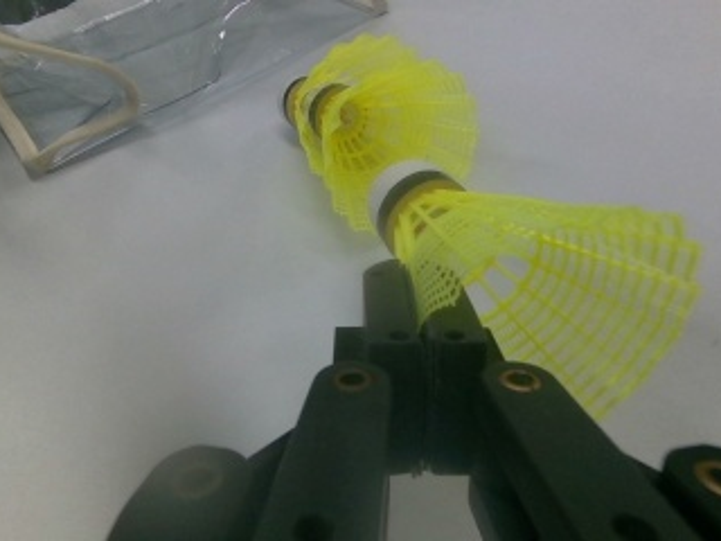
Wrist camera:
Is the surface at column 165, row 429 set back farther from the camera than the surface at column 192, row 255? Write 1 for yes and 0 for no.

0

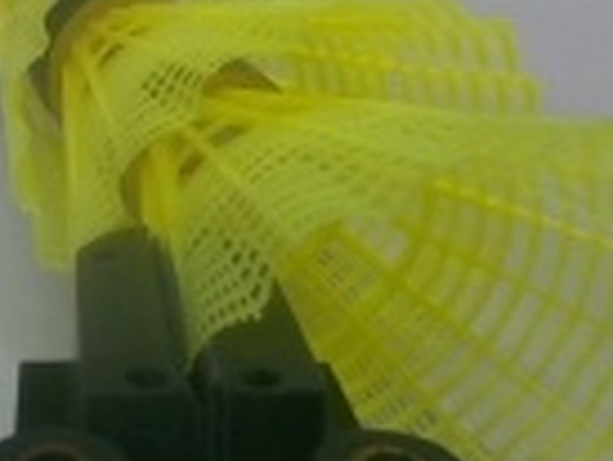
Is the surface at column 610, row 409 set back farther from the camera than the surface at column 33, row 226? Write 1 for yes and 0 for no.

0

